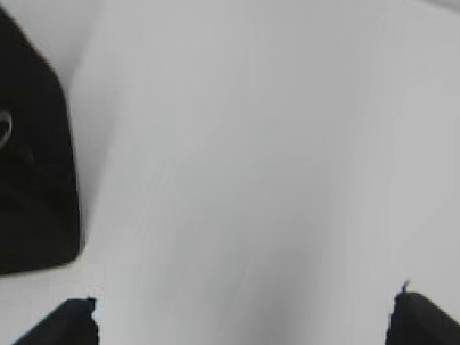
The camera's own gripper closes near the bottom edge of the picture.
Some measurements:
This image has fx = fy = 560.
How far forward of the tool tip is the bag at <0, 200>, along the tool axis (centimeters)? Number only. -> 25.5
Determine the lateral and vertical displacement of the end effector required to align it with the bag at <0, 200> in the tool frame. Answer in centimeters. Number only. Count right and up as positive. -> (-16.0, -6.8)
